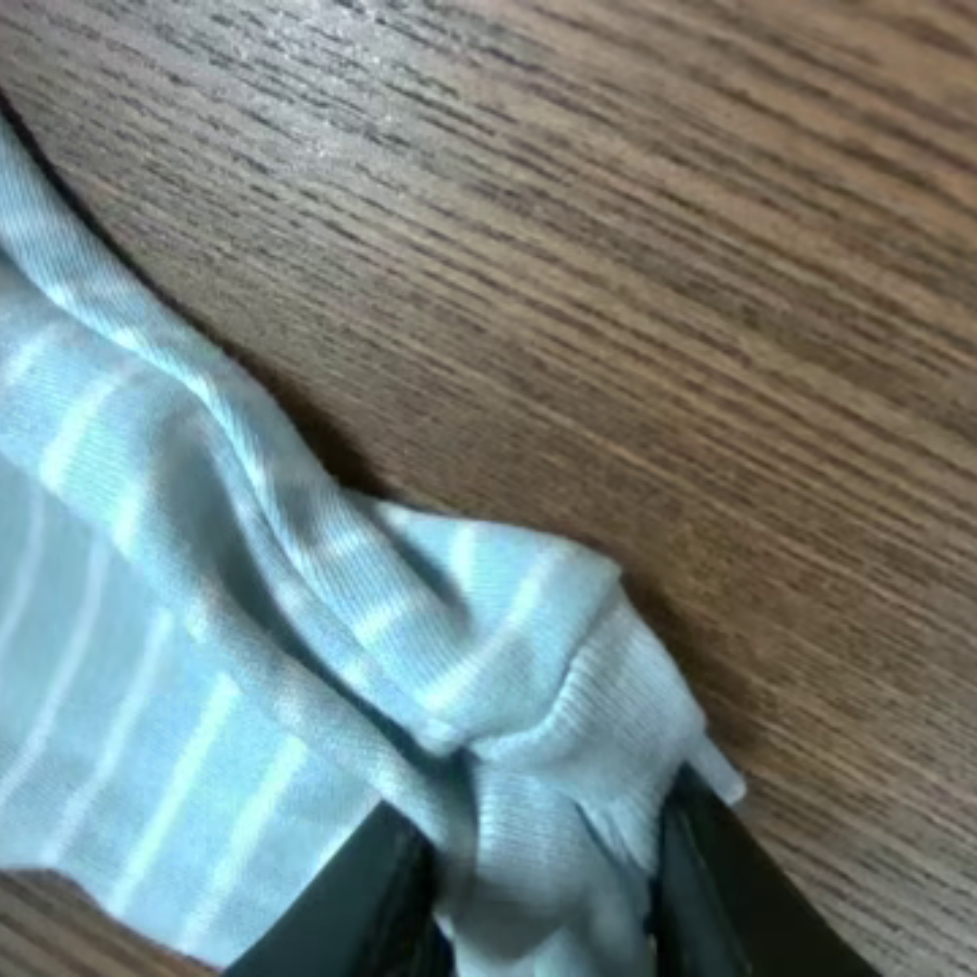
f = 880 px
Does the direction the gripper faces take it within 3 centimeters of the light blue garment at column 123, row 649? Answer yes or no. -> No
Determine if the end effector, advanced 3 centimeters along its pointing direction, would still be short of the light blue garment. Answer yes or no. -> No
